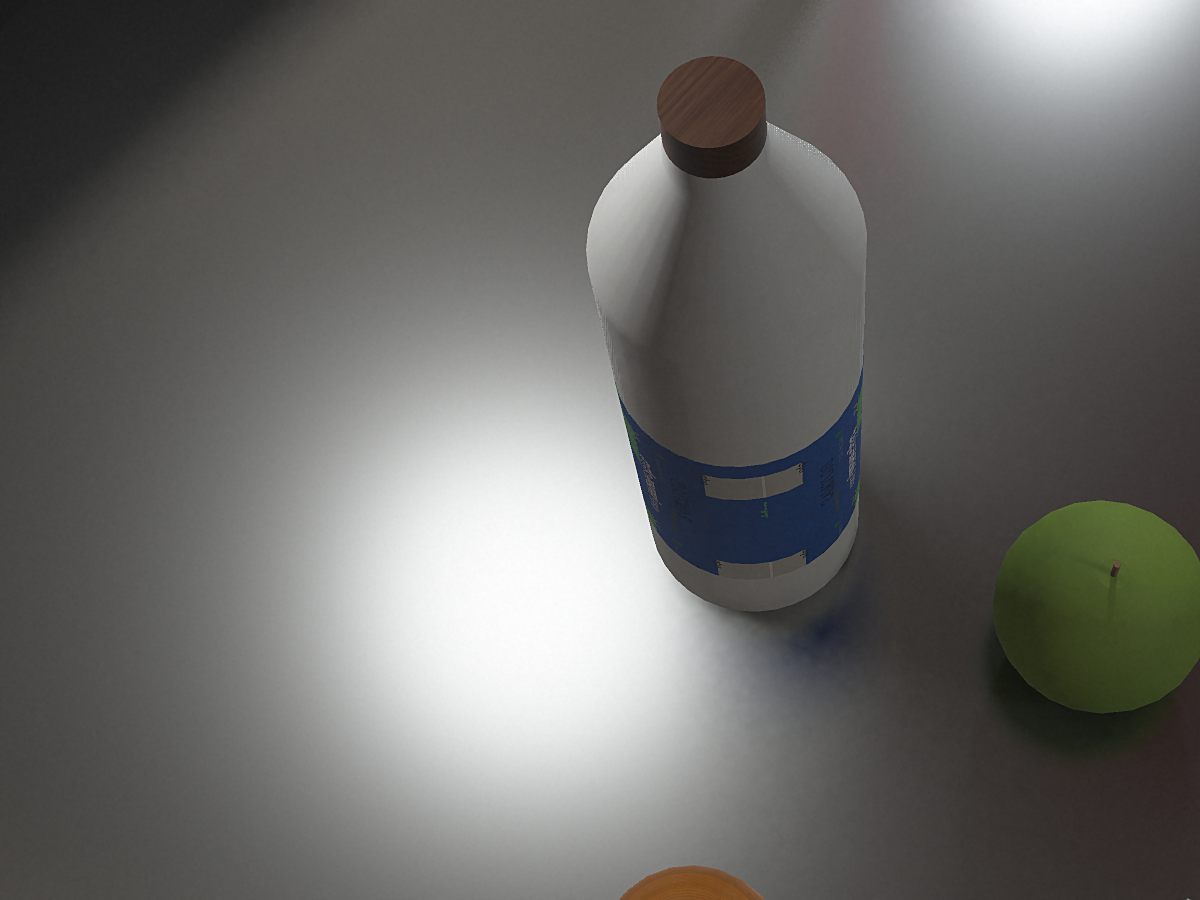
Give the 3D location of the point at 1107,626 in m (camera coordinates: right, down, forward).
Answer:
(0.186, 0.065, 0.705)

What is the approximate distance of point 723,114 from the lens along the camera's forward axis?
0.53 meters

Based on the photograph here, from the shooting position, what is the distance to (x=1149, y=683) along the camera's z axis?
2.342 ft

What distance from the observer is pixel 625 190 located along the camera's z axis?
58.1 centimetres

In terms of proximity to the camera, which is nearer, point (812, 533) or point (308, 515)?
point (812, 533)

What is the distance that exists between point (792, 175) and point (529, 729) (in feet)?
1.02

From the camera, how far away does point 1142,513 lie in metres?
0.73

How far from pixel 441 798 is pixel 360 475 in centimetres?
15.0

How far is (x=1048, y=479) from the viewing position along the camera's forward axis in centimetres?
80.6

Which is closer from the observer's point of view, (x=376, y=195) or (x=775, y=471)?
(x=775, y=471)

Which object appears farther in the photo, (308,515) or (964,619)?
(308,515)

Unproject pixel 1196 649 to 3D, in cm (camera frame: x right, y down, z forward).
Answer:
(22.3, 7.5, 71.8)

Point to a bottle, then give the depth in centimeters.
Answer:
[736,340], 57.9 centimeters

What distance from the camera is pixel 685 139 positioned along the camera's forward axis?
1.730 feet

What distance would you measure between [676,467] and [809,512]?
0.07 m

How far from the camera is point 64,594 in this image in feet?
2.74

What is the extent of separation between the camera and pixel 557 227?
881 millimetres

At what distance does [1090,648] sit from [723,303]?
230 mm
